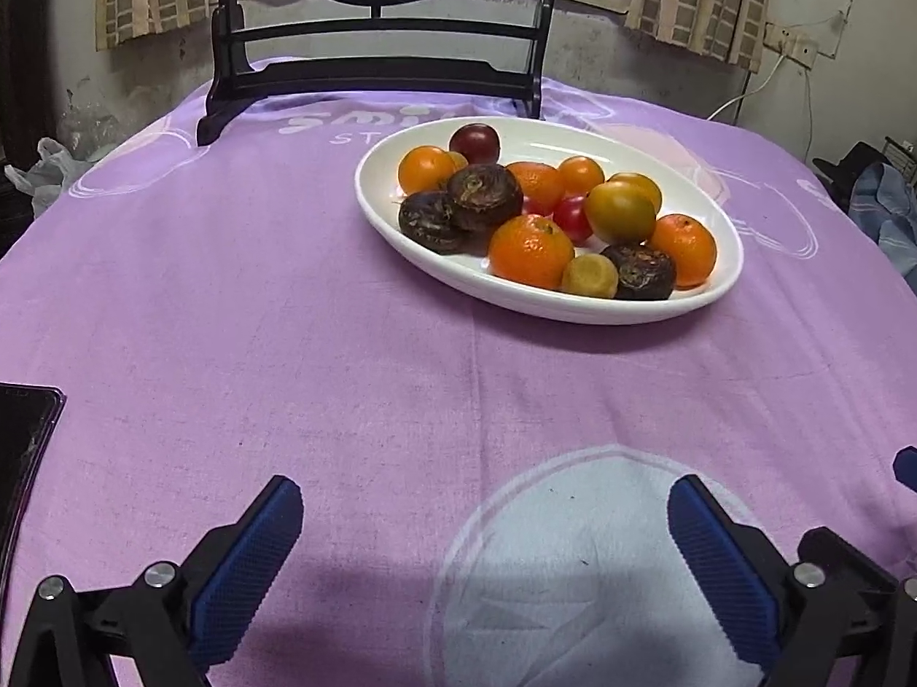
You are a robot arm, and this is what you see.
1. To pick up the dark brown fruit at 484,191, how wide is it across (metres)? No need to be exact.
0.04
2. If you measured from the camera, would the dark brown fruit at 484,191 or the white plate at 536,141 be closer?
dark brown fruit
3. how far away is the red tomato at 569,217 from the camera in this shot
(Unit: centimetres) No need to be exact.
26
